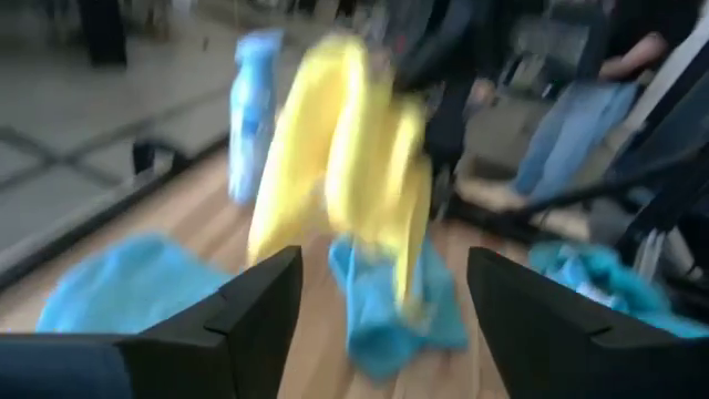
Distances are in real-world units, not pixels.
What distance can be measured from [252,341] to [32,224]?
6.482 feet

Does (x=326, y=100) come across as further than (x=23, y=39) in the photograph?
No

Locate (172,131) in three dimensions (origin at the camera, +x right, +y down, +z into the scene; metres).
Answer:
(-1.210, -0.467, 2.337)

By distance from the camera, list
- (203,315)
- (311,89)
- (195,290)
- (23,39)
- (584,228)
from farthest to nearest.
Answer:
(23,39) > (584,228) > (195,290) > (311,89) > (203,315)

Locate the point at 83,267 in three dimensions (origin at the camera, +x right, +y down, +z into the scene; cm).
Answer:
(-29.6, 7.0, 38.5)

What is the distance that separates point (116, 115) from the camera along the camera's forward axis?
234.3 cm

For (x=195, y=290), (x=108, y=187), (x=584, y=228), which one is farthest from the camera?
(x=108, y=187)

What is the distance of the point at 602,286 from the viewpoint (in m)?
0.46

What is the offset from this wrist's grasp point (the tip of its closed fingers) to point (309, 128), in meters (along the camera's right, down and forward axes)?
(-0.039, -0.064, 0.109)

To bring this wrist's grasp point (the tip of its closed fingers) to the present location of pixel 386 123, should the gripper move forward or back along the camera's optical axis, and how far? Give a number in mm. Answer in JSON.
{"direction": "forward", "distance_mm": 121}

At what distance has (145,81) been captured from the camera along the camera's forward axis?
111.41 inches

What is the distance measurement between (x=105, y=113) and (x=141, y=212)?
2.34m

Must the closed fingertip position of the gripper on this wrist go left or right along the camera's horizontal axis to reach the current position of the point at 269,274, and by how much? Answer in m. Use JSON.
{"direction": "left", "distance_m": 0.030}

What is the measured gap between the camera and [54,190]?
66.45 inches

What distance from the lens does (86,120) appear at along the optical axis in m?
2.22

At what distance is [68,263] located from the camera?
1.343ft

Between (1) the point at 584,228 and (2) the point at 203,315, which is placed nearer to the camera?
(2) the point at 203,315

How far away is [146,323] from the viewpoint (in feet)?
1.17

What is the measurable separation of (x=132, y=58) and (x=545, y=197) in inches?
144.13

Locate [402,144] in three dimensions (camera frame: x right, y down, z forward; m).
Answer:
(0.029, -0.037, 0.232)

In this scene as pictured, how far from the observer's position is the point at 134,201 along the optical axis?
506 mm

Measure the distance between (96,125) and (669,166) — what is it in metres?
2.69

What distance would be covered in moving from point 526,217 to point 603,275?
16.9cm

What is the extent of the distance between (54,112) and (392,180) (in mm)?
2788

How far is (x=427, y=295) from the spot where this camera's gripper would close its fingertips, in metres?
0.40

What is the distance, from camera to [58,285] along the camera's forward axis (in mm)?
386

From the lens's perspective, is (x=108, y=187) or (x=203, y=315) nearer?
(x=203, y=315)
